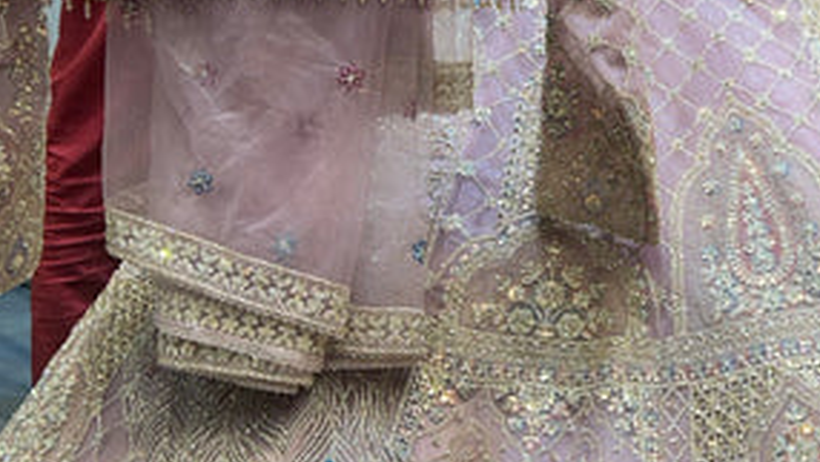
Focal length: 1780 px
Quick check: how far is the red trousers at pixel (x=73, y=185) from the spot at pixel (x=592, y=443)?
0.77 m.
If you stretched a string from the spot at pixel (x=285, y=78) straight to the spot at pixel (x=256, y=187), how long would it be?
0.10 m.
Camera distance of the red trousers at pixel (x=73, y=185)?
1.99 m.
